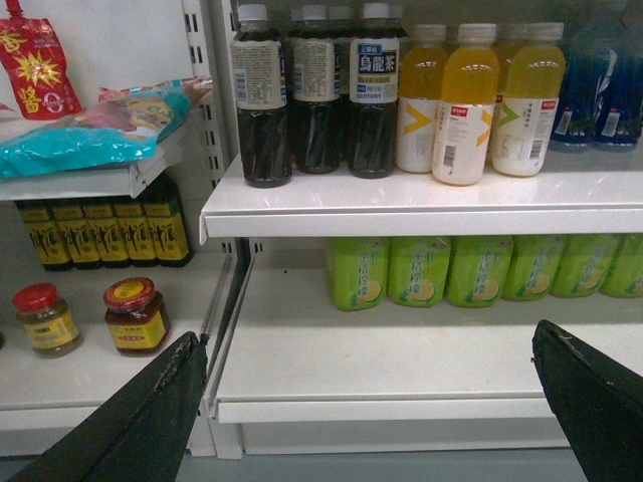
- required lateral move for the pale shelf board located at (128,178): left
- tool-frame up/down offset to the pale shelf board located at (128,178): 9.1 centimeters down
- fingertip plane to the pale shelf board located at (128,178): 34.6 centimeters
